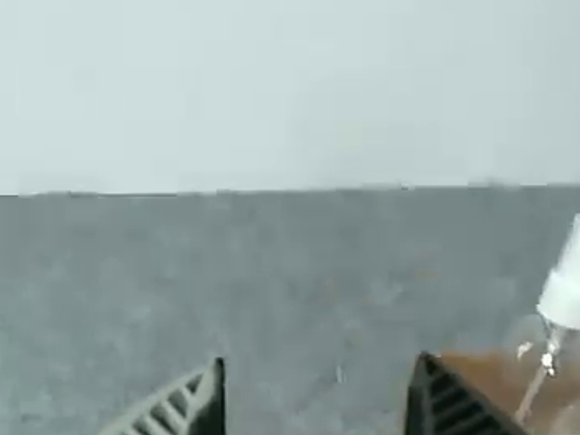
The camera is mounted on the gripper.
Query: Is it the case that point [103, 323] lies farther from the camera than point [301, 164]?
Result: no
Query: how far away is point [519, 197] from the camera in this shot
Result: around 0.477 m
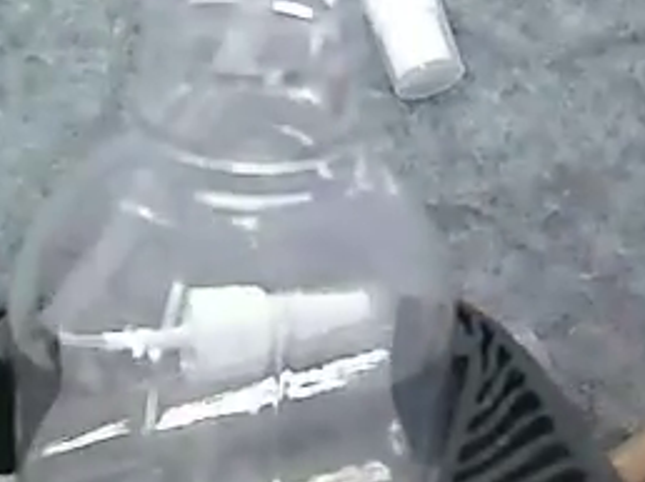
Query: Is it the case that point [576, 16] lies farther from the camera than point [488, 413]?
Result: yes
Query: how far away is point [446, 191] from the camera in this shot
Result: around 0.268 m
